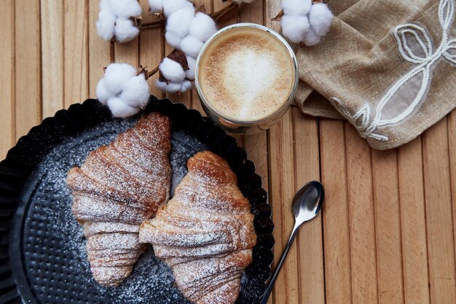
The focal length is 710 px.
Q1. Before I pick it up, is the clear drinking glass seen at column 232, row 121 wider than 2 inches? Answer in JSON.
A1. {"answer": true}

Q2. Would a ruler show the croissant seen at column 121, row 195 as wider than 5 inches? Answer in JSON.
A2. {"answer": false}

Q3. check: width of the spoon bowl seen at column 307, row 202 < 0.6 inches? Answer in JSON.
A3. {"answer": false}

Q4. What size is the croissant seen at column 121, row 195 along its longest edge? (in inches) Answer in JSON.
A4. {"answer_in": 6.0}

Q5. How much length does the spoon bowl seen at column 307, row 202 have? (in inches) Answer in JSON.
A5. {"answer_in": 1.7}

